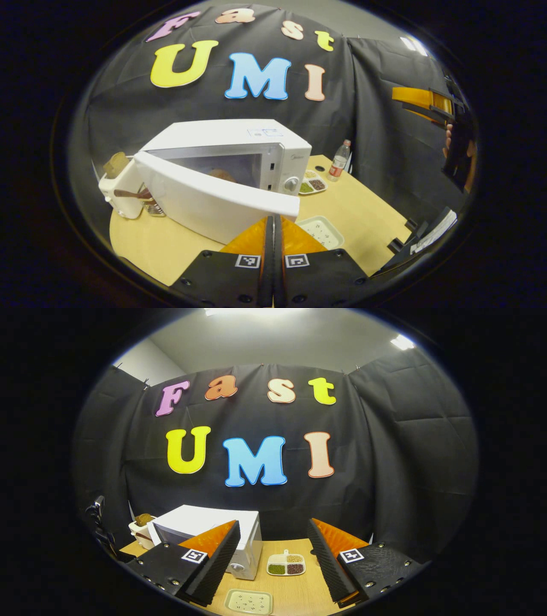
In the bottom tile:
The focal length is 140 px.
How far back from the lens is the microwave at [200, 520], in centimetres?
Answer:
43.3cm.
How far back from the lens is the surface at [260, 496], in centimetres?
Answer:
73.2cm.
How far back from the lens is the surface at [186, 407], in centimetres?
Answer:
67.3cm.
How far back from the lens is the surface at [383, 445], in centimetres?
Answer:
58.1cm.
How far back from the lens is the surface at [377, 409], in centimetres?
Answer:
58.8cm.
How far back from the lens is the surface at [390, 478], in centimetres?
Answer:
53.1cm.
